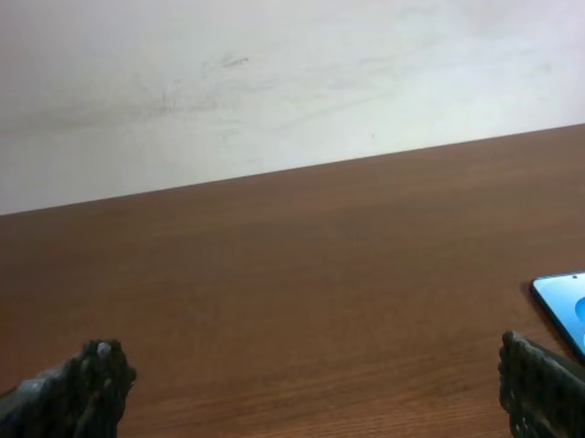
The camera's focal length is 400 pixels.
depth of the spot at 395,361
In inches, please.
11.3 in.
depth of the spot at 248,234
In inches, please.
18.8 in.
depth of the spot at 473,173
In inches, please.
20.4 in.
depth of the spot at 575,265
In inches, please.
13.3 in.
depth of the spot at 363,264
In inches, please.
15.4 in.
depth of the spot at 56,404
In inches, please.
2.9 in.
